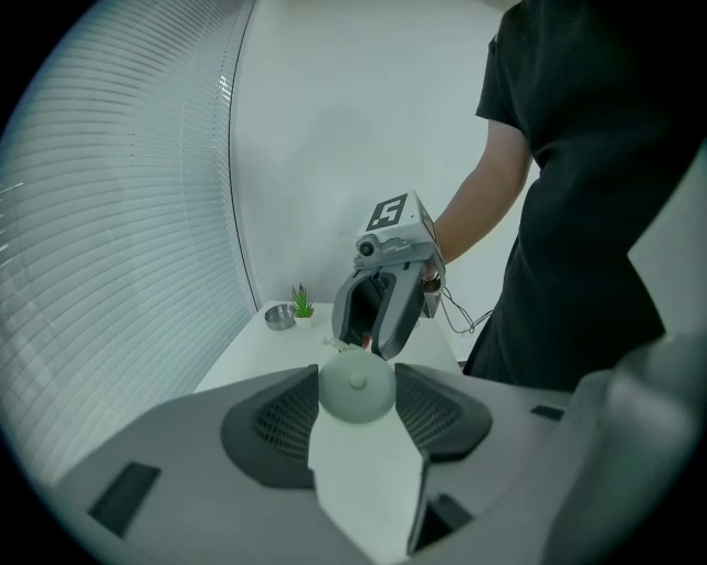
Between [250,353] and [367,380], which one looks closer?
[367,380]

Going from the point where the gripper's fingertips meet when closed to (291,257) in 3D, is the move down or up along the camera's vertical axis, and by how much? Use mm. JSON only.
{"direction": "up", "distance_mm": 140}

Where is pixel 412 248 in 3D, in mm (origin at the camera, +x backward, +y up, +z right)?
(-176, 37, 64)

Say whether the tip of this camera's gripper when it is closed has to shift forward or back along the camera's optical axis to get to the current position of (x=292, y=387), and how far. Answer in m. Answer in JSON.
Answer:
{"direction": "back", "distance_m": 0.030}

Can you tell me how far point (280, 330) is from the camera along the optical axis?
448 mm

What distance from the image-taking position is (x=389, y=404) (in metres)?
0.106

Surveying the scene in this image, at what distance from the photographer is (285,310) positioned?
509mm

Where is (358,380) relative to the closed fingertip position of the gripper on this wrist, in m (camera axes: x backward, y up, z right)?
(-0.003, -0.019, -0.005)

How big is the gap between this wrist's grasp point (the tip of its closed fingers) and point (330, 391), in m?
0.037

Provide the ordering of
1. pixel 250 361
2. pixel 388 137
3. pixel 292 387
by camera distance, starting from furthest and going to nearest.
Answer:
pixel 388 137
pixel 250 361
pixel 292 387

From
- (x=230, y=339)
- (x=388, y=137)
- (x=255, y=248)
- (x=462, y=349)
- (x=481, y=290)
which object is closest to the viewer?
(x=388, y=137)

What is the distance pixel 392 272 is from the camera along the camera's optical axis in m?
0.176

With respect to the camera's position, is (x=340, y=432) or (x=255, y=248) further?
(x=255, y=248)

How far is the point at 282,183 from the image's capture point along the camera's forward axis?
44.5cm

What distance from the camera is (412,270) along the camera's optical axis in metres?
0.161

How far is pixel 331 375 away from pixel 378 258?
13.8 centimetres

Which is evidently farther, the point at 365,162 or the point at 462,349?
the point at 462,349

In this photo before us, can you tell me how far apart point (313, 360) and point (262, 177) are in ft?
1.822

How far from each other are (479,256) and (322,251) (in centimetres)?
62.9

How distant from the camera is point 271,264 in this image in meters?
0.560

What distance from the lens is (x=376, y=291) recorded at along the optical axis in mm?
192

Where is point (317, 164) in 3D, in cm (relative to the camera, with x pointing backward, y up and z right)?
(-42.6, 34.9, -10.9)

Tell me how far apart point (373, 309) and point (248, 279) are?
20.95 inches

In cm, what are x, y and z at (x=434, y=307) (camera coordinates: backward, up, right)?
(-22.0, -3.5, 11.3)

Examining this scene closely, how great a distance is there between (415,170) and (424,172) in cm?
2.9

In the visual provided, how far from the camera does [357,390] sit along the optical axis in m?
0.109

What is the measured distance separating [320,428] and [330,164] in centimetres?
63.2
